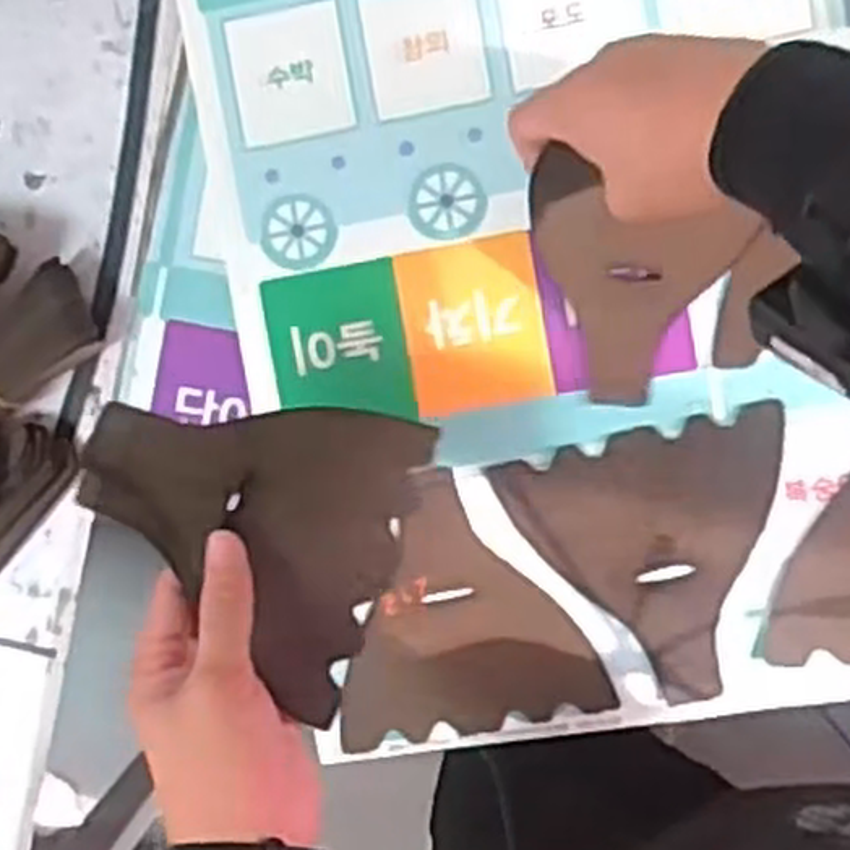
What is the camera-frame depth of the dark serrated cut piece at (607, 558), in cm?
61.7
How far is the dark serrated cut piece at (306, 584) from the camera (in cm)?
53.4
